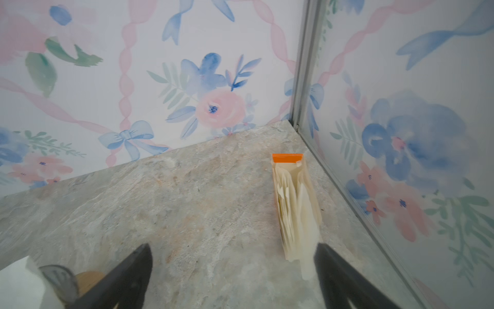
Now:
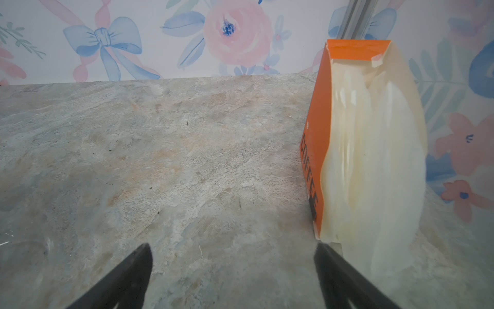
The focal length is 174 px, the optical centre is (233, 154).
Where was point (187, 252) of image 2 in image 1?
[218, 282]
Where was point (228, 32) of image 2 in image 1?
[213, 111]
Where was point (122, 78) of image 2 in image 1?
[141, 156]
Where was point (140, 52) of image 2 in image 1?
[152, 137]
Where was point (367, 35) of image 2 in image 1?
[311, 96]
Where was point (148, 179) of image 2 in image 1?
[184, 240]
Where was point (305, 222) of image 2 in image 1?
[280, 250]
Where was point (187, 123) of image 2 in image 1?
[198, 190]
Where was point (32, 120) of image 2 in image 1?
[93, 209]
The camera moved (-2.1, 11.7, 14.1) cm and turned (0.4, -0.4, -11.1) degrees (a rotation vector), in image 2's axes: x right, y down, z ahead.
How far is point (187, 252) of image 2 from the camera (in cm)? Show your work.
In image 1: (218, 282)
Lens distortion: small, but non-square pixels can throw off triangulation
Estimated depth ≈ 16.6 cm
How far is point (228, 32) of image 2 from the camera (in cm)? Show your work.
In image 1: (213, 111)
Lens distortion: small, but non-square pixels can throw off triangulation
Estimated depth ≈ 36.4 cm
